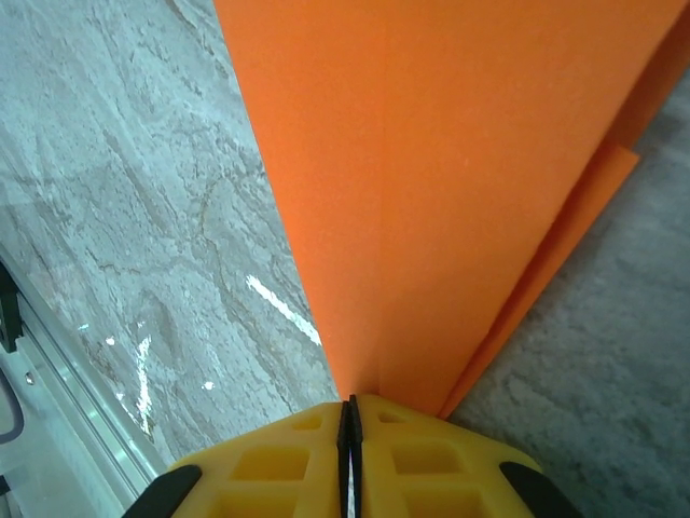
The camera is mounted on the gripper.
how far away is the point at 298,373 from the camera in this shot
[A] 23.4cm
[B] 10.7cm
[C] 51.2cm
B
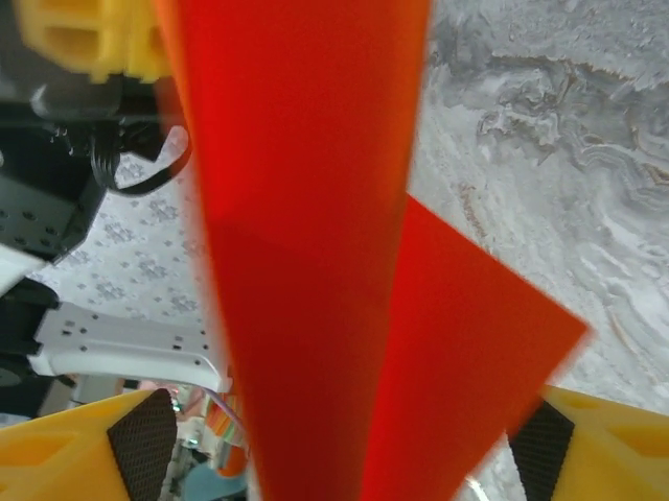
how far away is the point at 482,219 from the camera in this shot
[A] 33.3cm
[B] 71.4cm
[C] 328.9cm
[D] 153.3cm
A
